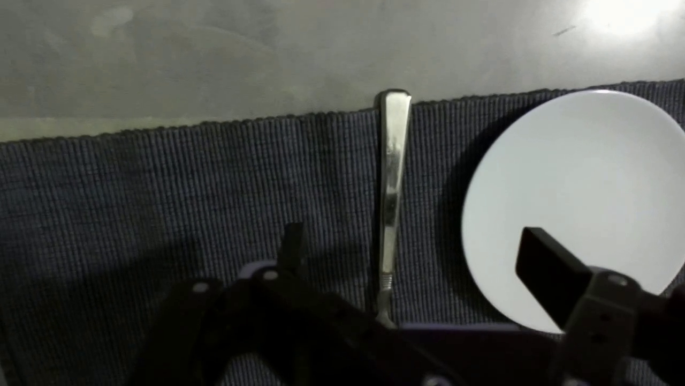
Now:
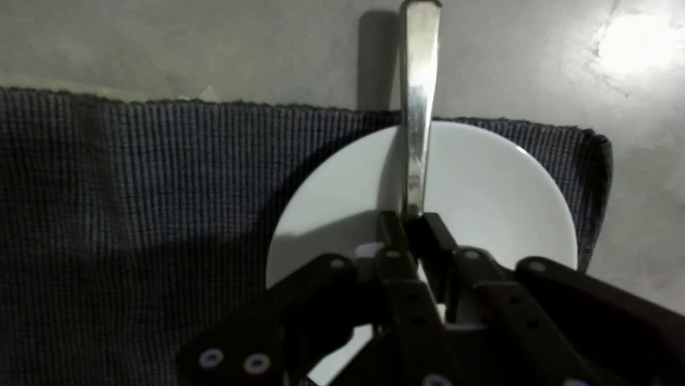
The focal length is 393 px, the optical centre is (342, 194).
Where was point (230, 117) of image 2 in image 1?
[416, 119]
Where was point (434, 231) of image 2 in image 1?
on the gripper
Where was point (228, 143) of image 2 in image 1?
[416, 139]
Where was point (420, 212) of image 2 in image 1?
moved
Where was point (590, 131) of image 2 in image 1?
out of view
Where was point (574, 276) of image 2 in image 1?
on the gripper
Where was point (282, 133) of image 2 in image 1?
[457, 124]
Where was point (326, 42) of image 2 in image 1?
[481, 48]
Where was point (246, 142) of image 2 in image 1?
[430, 136]
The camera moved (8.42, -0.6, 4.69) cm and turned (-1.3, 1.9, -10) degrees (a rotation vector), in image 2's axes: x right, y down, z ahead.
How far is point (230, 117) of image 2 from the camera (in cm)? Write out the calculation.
In image 1: (416, 119)
Lens distortion: small
Corrected for the turn = (416, 119) rotated by (1.3, -1.9, 10) degrees = (416, 123)
Parallax in x = 416 - 230 = 186 px
Pixels from centre = 416 - 342 = 74 px
Depth = (focal length * move right - pixels from centre * move ahead) / parallax = (393 * 8.42 - 74 * 4.69) / 186 = (3309.06 - 347.06) / 186 = 2962 / 186 = 15.9 cm
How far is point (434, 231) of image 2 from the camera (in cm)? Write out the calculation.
In image 1: it moves with the camera, so can't triangulate
Depth: about 14.9 cm
